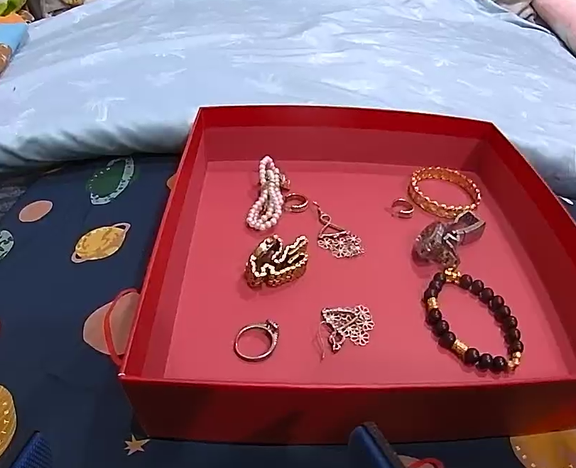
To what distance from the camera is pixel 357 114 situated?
329 millimetres

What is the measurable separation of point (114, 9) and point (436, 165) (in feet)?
2.265

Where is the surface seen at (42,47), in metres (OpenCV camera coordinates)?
(-0.355, -0.309, 0.559)

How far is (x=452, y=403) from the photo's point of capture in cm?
14.6

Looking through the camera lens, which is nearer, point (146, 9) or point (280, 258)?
point (280, 258)

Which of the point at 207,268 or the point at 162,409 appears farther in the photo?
the point at 207,268

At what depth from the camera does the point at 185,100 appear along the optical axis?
361 mm

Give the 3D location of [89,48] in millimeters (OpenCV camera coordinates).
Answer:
(-253, -265, 517)

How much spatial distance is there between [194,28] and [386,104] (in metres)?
0.352

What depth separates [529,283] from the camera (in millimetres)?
255

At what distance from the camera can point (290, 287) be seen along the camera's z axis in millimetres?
239

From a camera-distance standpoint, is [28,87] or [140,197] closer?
[140,197]

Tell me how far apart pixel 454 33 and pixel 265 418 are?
76.2 centimetres

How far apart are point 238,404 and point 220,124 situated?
236 mm

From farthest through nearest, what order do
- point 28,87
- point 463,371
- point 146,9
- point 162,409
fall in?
point 146,9 > point 28,87 > point 463,371 > point 162,409

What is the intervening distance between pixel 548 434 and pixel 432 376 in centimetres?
7.1

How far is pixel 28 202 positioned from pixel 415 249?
11.68 inches

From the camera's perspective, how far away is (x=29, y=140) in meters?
0.322

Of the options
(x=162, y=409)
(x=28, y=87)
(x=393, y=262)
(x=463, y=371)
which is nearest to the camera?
(x=162, y=409)

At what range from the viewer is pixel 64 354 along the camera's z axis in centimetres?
19.7

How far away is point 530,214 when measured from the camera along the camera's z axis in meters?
0.276

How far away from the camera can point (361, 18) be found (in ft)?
2.178

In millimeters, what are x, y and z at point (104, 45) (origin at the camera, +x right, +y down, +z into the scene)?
(-230, -266, 519)
